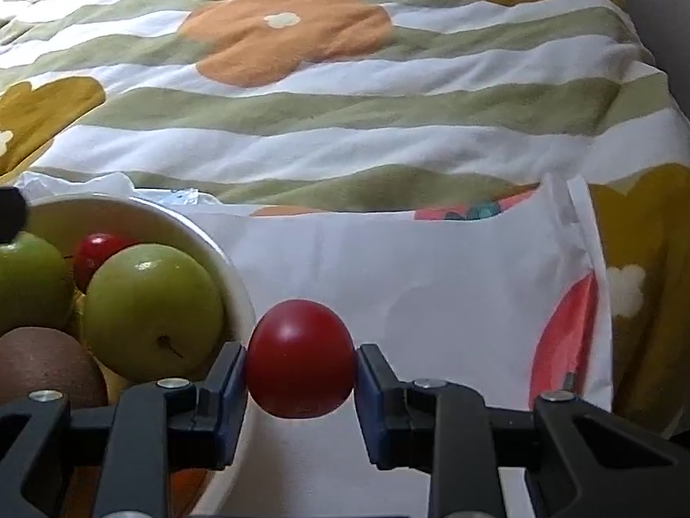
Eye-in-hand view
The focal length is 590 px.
For this image, determine the depth of the bowl @ (63,220).

28 centimeters

For this image, determine the depth of the red tomato @ (298,365).

13 centimeters

Check whether the red tomato @ (298,365) measures more than 5 centimeters from side to side.

No

